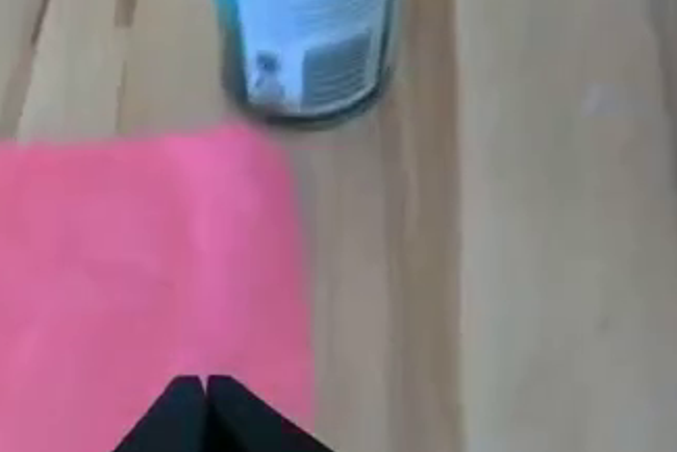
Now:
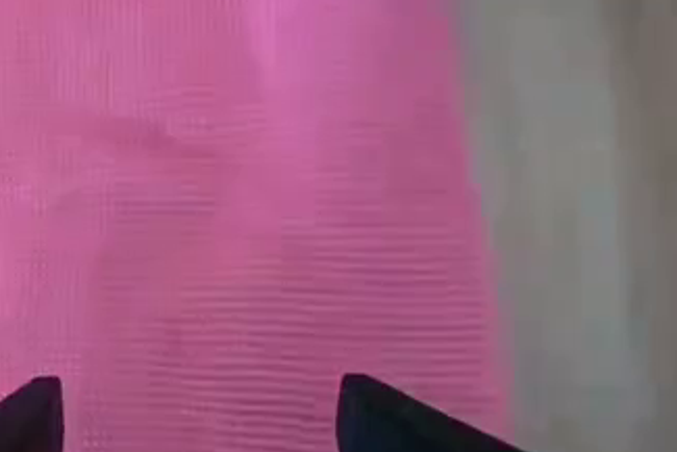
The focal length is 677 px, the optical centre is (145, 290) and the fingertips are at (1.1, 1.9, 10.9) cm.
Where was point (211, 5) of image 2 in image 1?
[179, 210]
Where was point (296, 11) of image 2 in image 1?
[225, 219]
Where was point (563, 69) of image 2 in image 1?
[362, 265]
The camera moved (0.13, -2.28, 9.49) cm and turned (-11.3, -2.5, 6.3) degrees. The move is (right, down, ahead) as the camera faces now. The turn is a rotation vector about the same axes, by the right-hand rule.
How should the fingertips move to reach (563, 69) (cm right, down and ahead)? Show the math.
Match in image 1: (362, 265)
Lens distortion: small
With the camera's turn undone = (362, 265) rotated by (11.3, 2.5, -6.3) degrees = (391, 100)
Disparity in x = 391 - 563 = -172 px
Pixels from centre = 391 - 145 = 246 px
Depth = (focal length · move right - pixels from centre · move ahead) / disparity = (677 · 0.13 - 246 · 9.49) / (-172) = (88.01 - 2334.54) / (-172) = -2246.53 / (-172) = 13.1 cm
Right of the camera = (x - centre x) · depth / focal length = (563 - 145) · 13.1 / 677 = 8.1 cm
Down from the camera = (y - centre y) · depth / focal length = (69 - 290) · 13.1 / 677 = -4.3 cm
From the fingertips = (right, down, depth) - fingertips = (8.1, -4.3, 13.1) - (1.1, 1.9, 10.9) = (7.0, -6.2, 2.2) cm
Between the fingers? no
